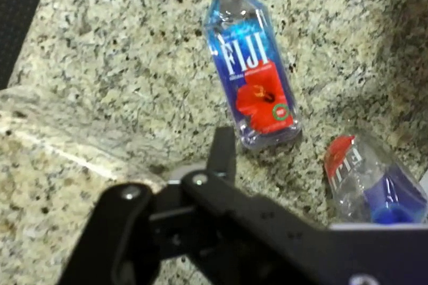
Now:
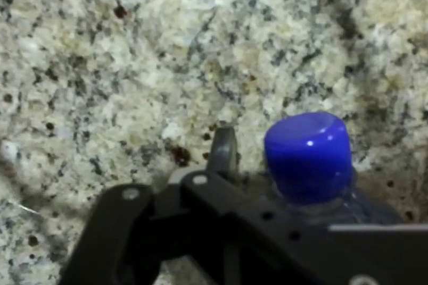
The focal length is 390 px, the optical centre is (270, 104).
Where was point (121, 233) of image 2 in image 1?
on the gripper
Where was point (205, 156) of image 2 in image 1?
out of view
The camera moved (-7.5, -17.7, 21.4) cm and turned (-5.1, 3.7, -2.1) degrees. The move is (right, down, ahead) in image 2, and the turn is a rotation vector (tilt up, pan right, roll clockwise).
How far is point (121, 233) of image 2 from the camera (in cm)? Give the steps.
Same point in image 1: it moves with the camera, so can't triangulate
Depth: about 9.2 cm
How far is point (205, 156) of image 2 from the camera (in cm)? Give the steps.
Same point in image 1: out of view, so can't triangulate
Depth: about 17.7 cm
